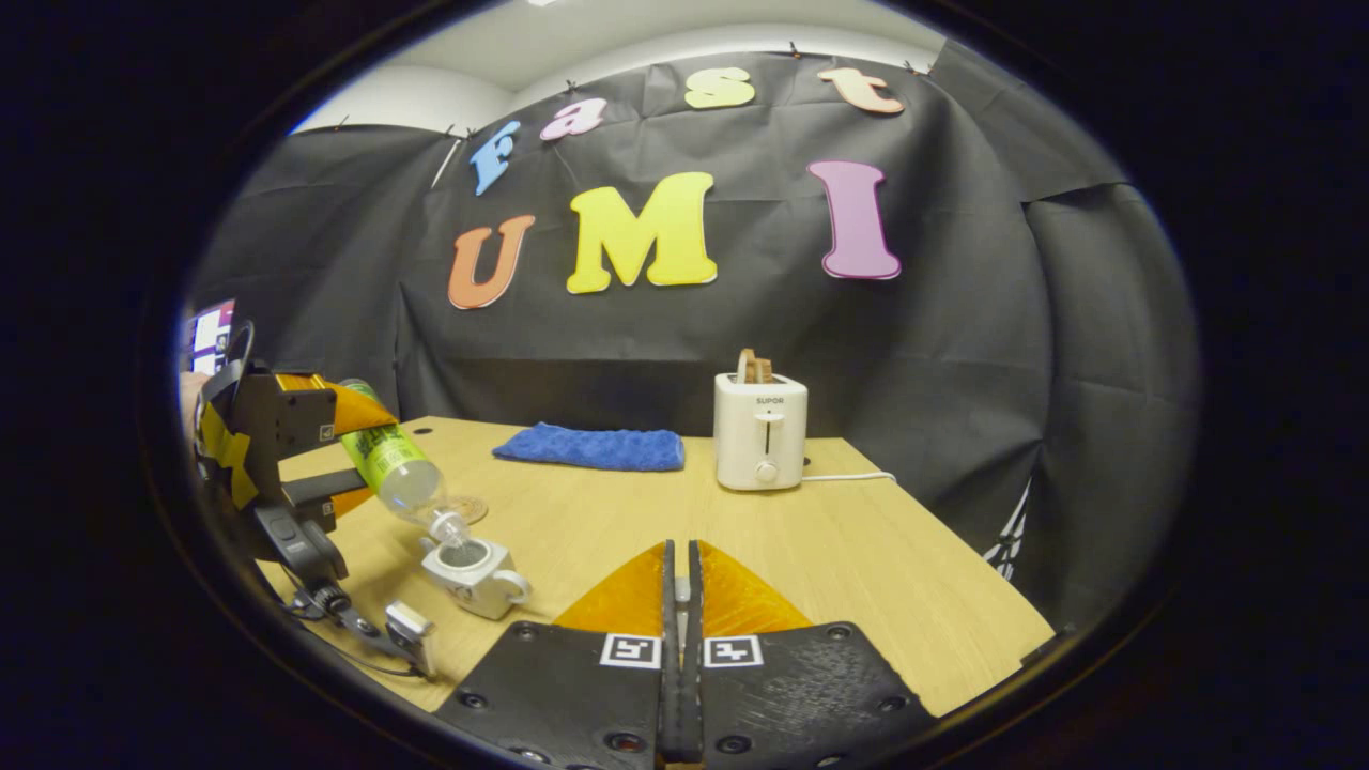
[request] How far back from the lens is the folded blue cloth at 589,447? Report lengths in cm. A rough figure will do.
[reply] About 58 cm.
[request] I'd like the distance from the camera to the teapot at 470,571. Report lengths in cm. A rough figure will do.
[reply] Estimated at 16 cm.
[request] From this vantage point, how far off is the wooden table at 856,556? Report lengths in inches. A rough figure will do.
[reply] The camera is 11 in from the wooden table at 856,556.
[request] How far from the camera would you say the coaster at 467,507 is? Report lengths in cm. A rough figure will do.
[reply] Looks like 35 cm.
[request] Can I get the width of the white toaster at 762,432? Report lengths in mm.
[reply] Something like 123 mm.
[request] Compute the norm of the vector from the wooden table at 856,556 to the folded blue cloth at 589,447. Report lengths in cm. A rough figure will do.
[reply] 47 cm
